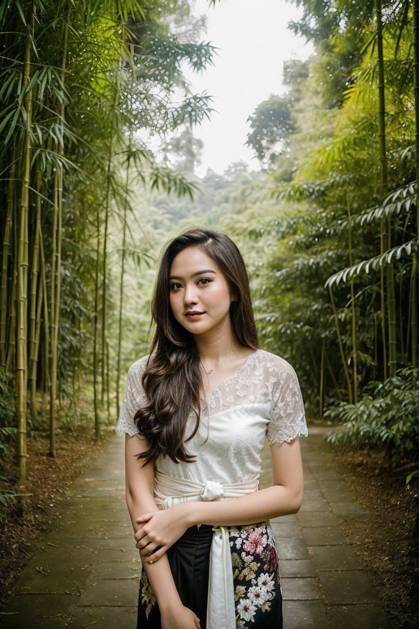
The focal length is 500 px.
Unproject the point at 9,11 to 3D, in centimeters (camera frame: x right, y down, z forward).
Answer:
(-96, -146, 240)

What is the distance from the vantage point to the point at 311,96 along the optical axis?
456cm

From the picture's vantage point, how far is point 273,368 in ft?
3.51

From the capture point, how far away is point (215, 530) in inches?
40.3

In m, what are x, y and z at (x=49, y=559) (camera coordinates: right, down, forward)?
(-0.75, 1.15, 2.34)

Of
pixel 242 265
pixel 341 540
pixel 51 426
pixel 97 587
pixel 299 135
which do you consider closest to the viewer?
pixel 242 265

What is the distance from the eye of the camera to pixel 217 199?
325 inches

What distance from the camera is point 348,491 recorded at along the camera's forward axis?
3.28 m

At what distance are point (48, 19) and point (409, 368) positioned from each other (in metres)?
2.74

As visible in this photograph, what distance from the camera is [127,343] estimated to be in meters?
9.75

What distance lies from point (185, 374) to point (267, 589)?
18.5 inches

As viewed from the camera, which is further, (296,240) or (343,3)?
(296,240)

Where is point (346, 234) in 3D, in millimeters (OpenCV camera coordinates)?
(1268, -739, 4621)

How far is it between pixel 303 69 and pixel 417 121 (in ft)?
7.86

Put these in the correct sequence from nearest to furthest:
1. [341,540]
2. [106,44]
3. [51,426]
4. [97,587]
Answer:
[97,587] < [341,540] < [106,44] < [51,426]

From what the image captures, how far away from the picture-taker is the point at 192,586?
3.34 ft

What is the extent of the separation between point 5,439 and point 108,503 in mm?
878

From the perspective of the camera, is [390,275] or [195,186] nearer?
[390,275]

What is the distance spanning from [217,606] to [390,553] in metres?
1.63

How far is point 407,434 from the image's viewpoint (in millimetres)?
2779

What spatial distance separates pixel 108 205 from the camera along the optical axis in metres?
4.73

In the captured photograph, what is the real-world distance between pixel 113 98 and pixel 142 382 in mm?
2933
